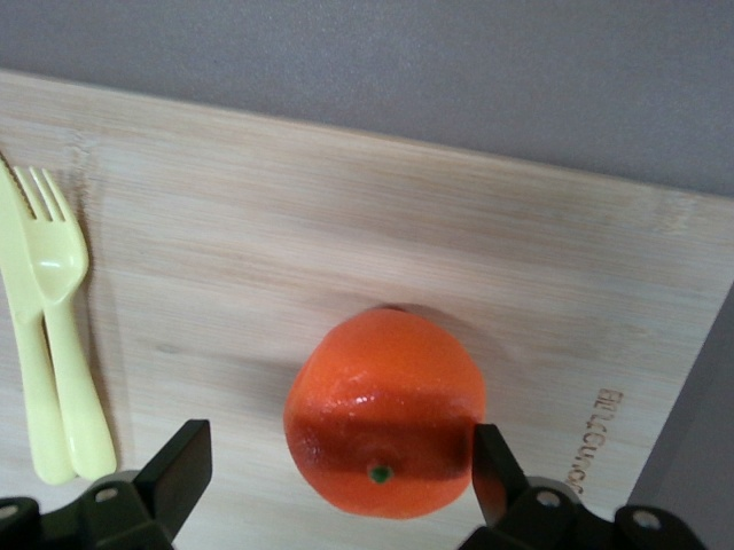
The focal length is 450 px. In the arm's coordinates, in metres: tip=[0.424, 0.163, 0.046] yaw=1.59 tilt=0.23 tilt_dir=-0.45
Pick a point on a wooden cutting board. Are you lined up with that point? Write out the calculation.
Wooden cutting board: at (243, 232)
Going straight down, the gripper lands at: (342, 447)
Gap right in the image ≈ -0.044 m
Gap up in the image ≈ 0.075 m
Image right, in the arm's axes = (cos(yaw), sin(yaw)) = (cos(1.59), sin(1.59)) = (-0.019, 1.000)
Image up, in the arm's axes = (-sin(yaw), cos(yaw)) = (-1.000, -0.019)
Move = gap right * image right + gap up * image up = -0.044 * (-0.019, 1.000) + 0.075 * (-1.000, -0.019) = (-0.074, -0.045) m
Goal = tip + move = (0.424, 0.163) + (-0.074, -0.045) = (0.350, 0.118) m
Length of the move = sqrt((-0.074)^2 + (-0.045)^2) = 0.087 m
Lined up (within 0.02 m)? 0.087 >= 0.02, so no
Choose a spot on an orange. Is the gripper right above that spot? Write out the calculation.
Orange: at (385, 400)
Going straight down, the gripper lands at: (342, 447)
Gap right in the image ≈ 0.018 m
Gap up in the image ≈ 0.030 m
Image right, in the arm's axes = (cos(yaw), sin(yaw)) = (cos(1.59), sin(1.59)) = (-0.019, 1.000)
Image up, in the arm's axes = (-sin(yaw), cos(yaw)) = (-1.000, -0.019)
Move = gap right * image right + gap up * image up = 0.018 * (-0.019, 1.000) + 0.030 * (-1.000, -0.019) = (-0.030, 0.017) m
Goal = tip + move = (0.424, 0.163) + (-0.030, 0.017) = (0.394, 0.180) m
Length of the move = sqrt((-0.030)^2 + 0.017^2) = 0.034 m
Lined up (within 0.02 m)? 0.034 >= 0.02, so no
